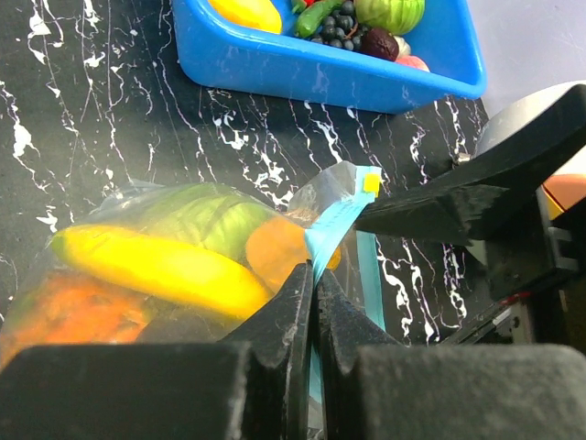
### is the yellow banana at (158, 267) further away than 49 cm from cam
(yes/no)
no

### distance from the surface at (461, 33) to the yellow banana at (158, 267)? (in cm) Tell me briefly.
Approximately 49.7 cm.

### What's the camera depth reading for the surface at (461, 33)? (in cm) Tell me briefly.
51.6 cm from the camera.

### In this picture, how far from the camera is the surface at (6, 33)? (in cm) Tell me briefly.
Close to 34.9 cm.

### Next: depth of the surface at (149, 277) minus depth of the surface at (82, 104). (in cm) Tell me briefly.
Looks like -12.9 cm.

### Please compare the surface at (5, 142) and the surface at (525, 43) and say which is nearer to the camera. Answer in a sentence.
The closer one is the surface at (5, 142).

